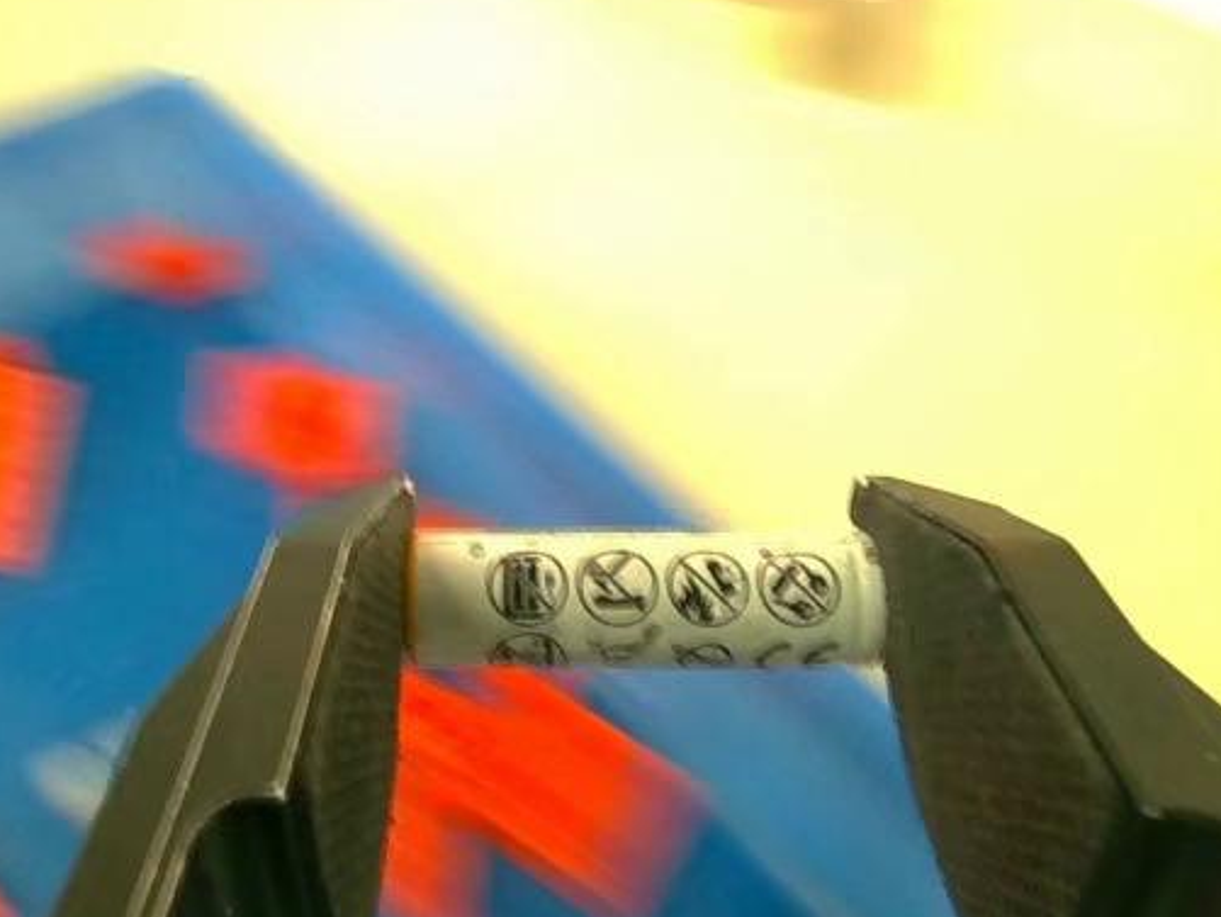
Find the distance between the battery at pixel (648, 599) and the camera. 0.093 m
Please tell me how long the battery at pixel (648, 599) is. 0.046 m
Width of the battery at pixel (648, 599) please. 0.013 m
